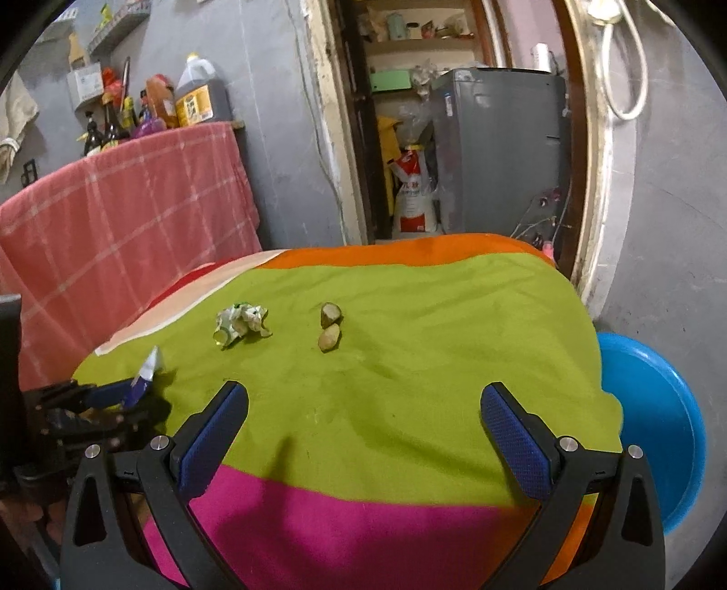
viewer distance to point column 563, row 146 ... 73 cm
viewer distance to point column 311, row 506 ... 10 cm
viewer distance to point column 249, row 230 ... 61 cm
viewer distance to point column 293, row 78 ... 49 cm
